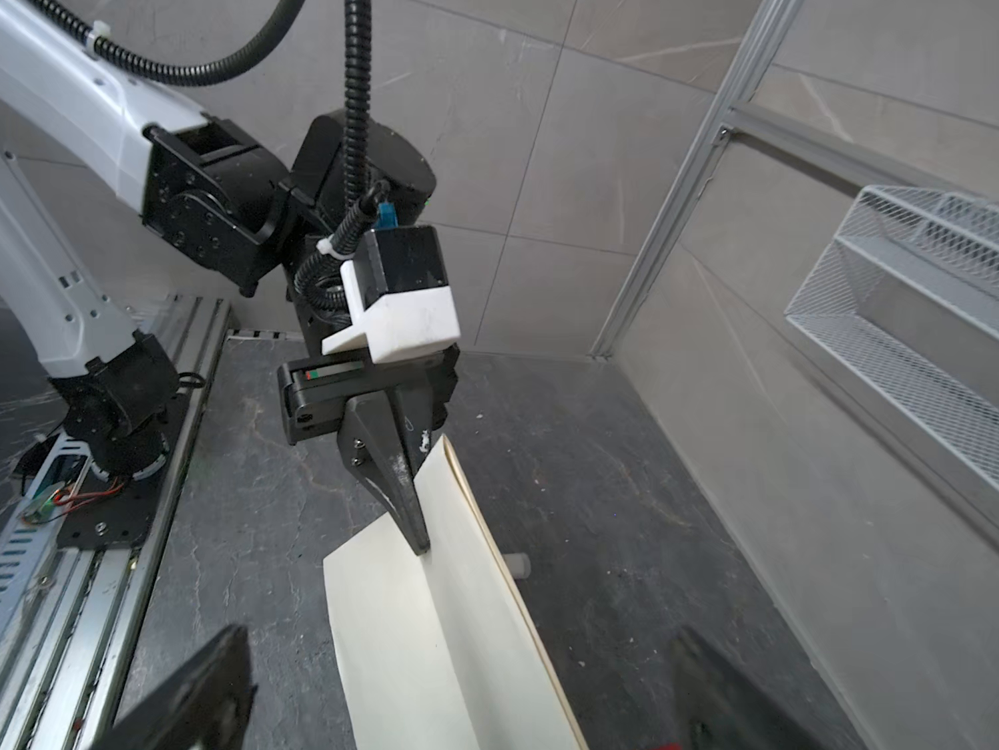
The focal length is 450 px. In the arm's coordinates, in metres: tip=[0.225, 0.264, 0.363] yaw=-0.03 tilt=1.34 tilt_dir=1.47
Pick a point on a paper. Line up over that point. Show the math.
Paper: at (451, 686)
Going straight down, the gripper lands: below the image
Error right in the image ~ 0.036 m
Error up in the image ~ 0.038 m
Image right, in the arm's axes = (cos(yaw), sin(yaw)) = (cos(-0.03), sin(-0.03)) = (1.000, -0.030)
Image up, in the arm's axes = (-sin(yaw), cos(yaw)) = (0.030, 1.000)
Move = error right * image right + error up * image up = 0.036 * (1.000, -0.030) + 0.038 * (0.030, 1.000) = (0.037, 0.037) m
Goal = tip + move = (0.225, 0.264) + (0.037, 0.037) = (0.262, 0.301) m
Length of the move = sqrt(0.037**2 + 0.037**2) = 0.052 m
Lined up already (within 0.02 m)? 0.052 >= 0.02, so no
